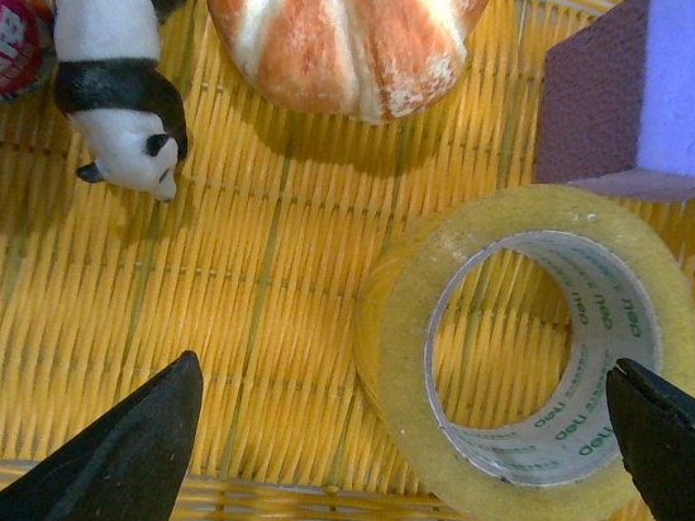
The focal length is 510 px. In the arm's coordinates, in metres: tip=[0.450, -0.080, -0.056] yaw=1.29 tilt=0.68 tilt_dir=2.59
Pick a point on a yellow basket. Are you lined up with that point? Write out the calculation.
Yellow basket: at (85, 285)
Where the gripper would land if lowered straight down: (318, 350)
Error right in the picture ~ -0.087 m
Error up in the picture ~ 0.022 m
Picture right, in the arm's axes = (cos(yaw), sin(yaw)) = (cos(1.29), sin(1.29)) = (0.277, 0.961)
Picture up, in the arm's axes = (-sin(yaw), cos(yaw)) = (-0.961, 0.277)
Move = error right * picture right + error up * picture up = -0.087 * (0.277, 0.961) + 0.022 * (-0.961, 0.277) = (-0.045, -0.078) m
Target = tip + move = (0.450, -0.080) + (-0.045, -0.078) = (0.405, -0.158) m
Length of the move = sqrt((-0.045)**2 + (-0.078)**2) = 0.090 m
Lined up (within 0.02 m)? 0.090 >= 0.02, so no
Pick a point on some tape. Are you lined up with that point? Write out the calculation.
Tape: at (544, 474)
Where the gripper would land if lowered straight down: (318, 350)
Error right in the picture ~ 0.068 m
Error up in the picture ~ -0.037 m
Picture right, in the arm's axes = (cos(yaw), sin(yaw)) = (cos(1.29), sin(1.29)) = (0.277, 0.961)
Picture up, in the arm's axes = (-sin(yaw), cos(yaw)) = (-0.961, 0.277)
Move = error right * picture right + error up * picture up = 0.068 * (0.277, 0.961) + (-0.037) * (-0.961, 0.277) = (0.054, 0.055) m
Target = tip + move = (0.450, -0.080) + (0.054, 0.055) = (0.504, -0.025) m
Length of the move = sqrt(0.054**2 + 0.055**2) = 0.077 m
Lined up (within 0.02 m)? 0.077 >= 0.02, so no
